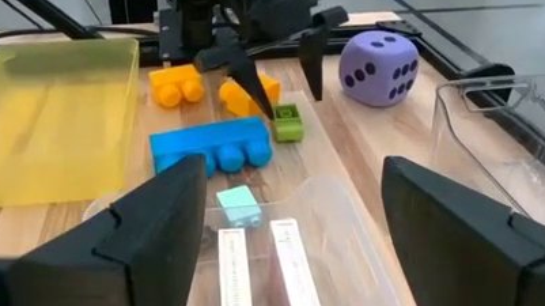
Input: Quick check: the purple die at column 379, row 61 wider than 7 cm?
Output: Yes.
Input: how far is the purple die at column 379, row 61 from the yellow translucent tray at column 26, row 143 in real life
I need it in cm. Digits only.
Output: 44.1
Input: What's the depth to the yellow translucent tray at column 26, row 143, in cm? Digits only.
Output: 51.2
